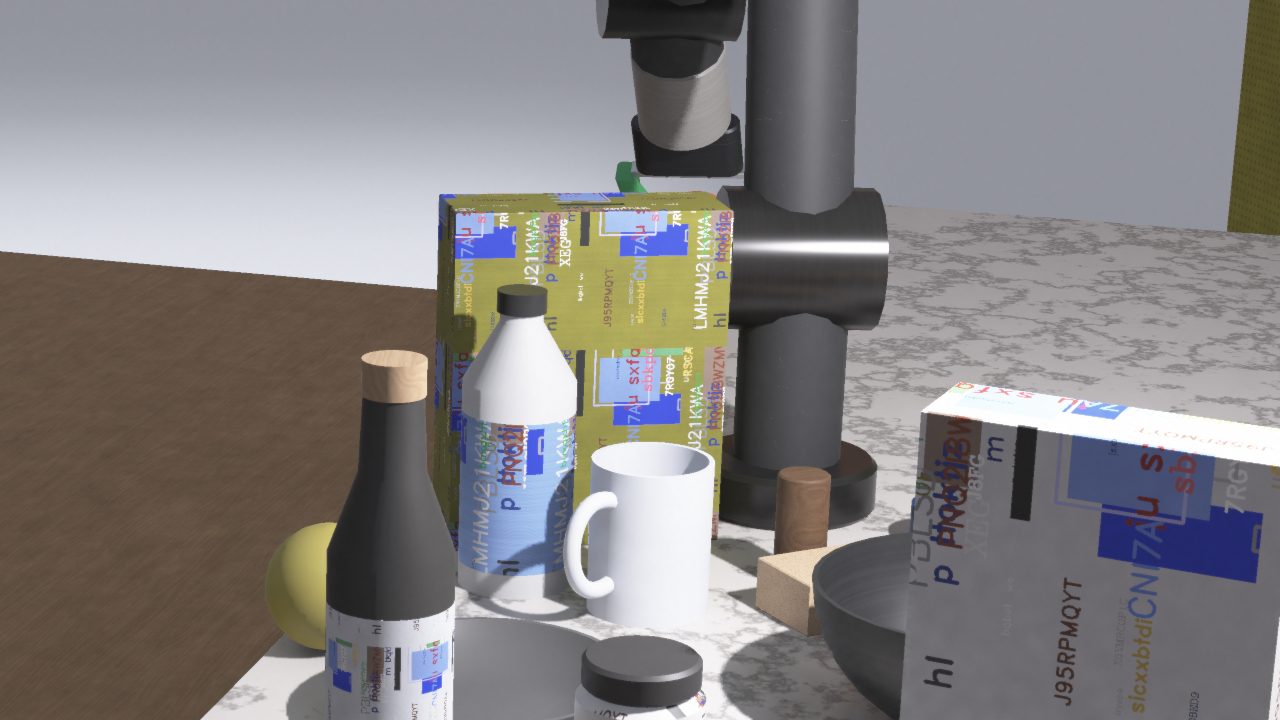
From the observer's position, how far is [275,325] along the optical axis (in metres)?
5.718

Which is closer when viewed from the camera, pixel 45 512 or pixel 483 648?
pixel 483 648

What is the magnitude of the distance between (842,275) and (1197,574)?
0.588 metres

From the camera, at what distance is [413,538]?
1190mm

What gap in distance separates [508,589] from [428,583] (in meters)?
0.367

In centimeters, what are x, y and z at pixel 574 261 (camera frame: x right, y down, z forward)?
(-4.0, -6.1, 161.2)

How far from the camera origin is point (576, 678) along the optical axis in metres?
1.412

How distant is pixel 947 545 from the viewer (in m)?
1.161

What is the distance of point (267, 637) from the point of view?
3889 millimetres

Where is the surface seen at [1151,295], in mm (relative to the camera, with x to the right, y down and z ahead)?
(474, -60, 2423)

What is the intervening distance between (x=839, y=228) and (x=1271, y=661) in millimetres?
622

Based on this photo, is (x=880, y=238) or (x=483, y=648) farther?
(x=880, y=238)

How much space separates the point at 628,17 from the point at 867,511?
1.392 ft

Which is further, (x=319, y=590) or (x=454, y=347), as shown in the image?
(x=454, y=347)

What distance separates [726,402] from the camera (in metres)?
2.005

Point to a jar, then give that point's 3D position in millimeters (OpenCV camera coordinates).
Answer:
(640, 680), at (0, 143, 1163)

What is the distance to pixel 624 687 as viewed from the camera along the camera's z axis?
45.85 inches

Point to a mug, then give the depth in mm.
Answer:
(644,535), 1509 mm

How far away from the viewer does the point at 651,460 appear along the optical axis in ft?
5.148
